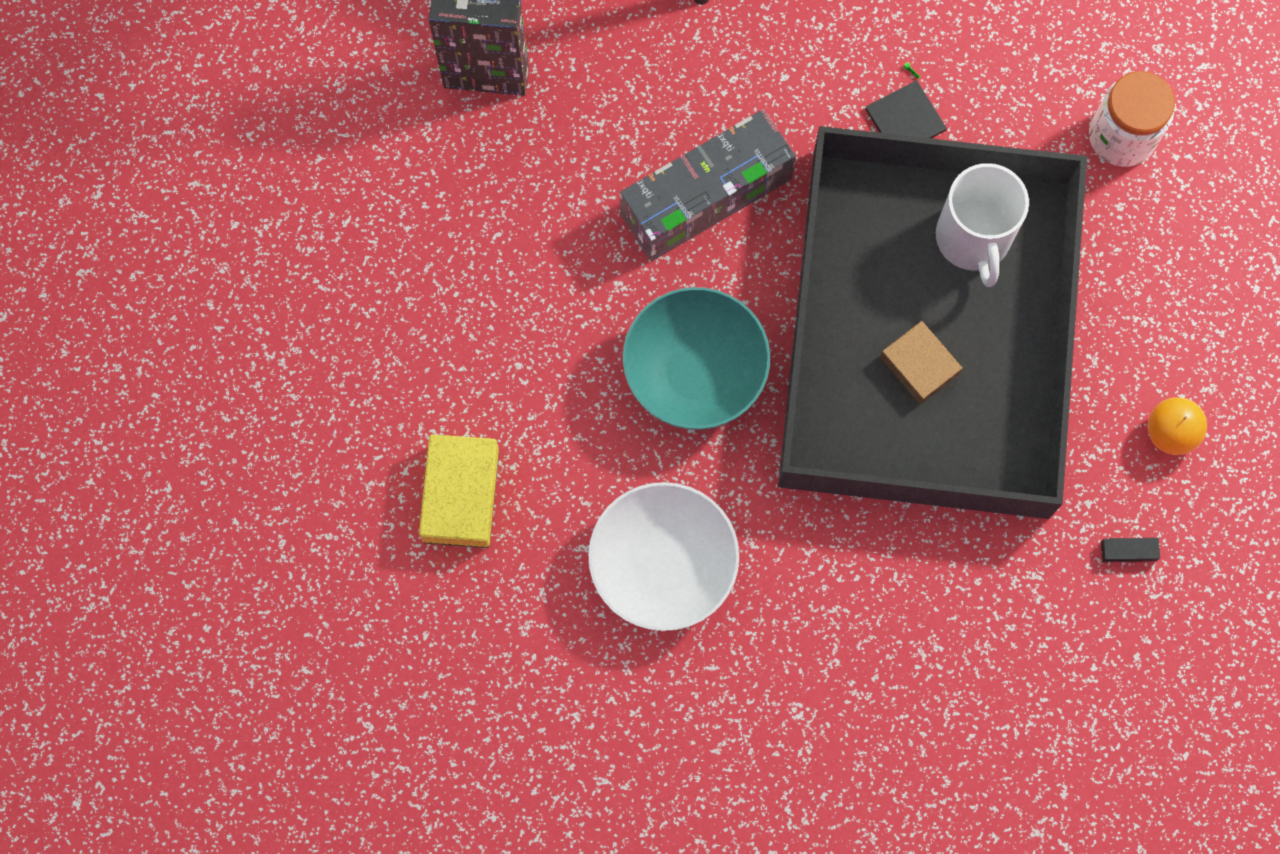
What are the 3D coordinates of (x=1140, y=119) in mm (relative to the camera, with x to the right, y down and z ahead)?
(552, -339, 2298)

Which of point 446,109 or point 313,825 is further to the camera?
point 446,109

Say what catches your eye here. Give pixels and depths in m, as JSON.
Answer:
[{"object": "box", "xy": [480, 45], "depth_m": 2.293}, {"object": "block", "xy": [1130, 549], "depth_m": 2.261}]

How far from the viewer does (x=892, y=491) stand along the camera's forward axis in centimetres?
225.1

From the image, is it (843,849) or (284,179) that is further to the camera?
(284,179)

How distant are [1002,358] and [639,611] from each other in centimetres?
49.9

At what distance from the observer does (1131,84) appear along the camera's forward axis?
2308 millimetres

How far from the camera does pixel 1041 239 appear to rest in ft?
7.767

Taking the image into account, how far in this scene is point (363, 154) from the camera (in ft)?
7.865

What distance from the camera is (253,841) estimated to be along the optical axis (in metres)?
2.200

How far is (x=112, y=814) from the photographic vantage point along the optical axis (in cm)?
220.7

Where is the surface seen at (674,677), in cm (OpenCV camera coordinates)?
(3.7, 27.0, 224.4)

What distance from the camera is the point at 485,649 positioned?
7.388ft

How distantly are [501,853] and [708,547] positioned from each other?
15.54 inches

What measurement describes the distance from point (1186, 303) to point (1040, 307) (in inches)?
6.53

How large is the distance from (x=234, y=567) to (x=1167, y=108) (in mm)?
1144

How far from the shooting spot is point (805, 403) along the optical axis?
7.606 ft
